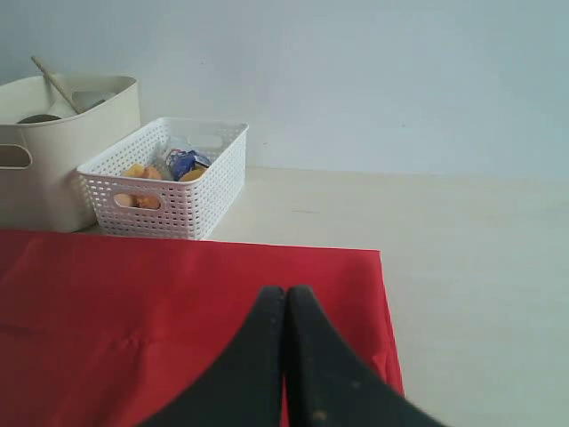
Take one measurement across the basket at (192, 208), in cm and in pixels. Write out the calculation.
True size ≈ 22.3 cm
Edges: (79, 172), (243, 182)
Size in the image = √((243 − 79)² + (182 − 172)²) = 164 px
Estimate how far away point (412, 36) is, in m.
0.590
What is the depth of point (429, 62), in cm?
60.4
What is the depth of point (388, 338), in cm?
36.9
